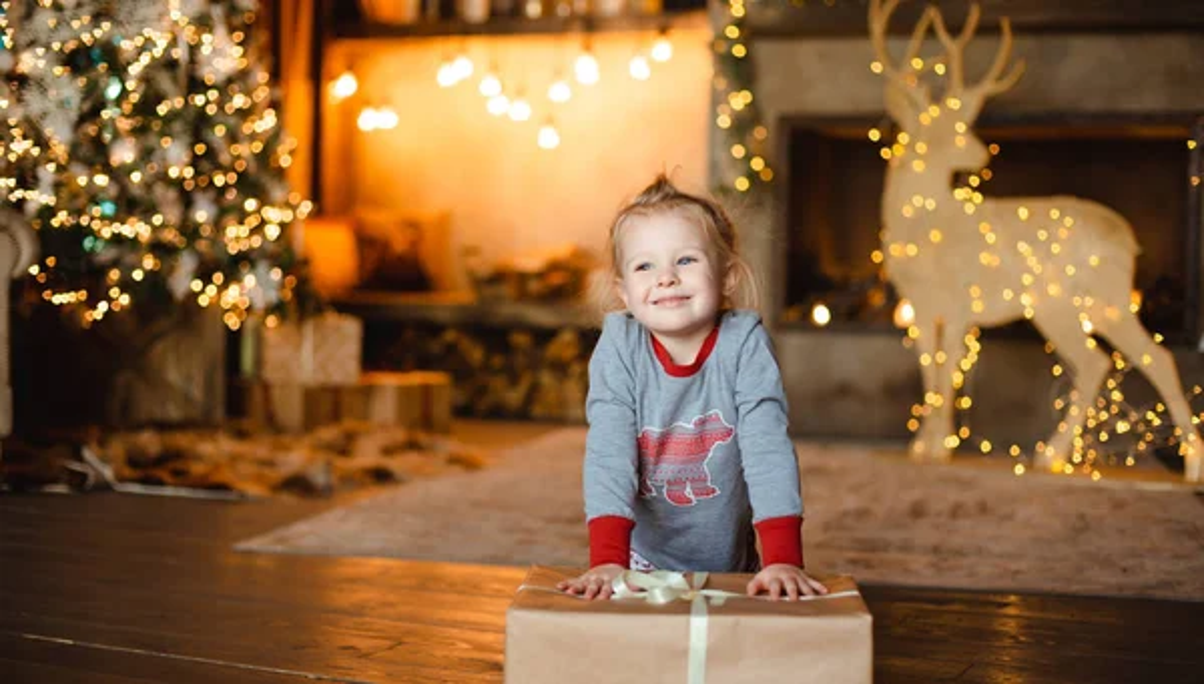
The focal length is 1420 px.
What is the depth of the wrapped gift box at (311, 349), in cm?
500.8
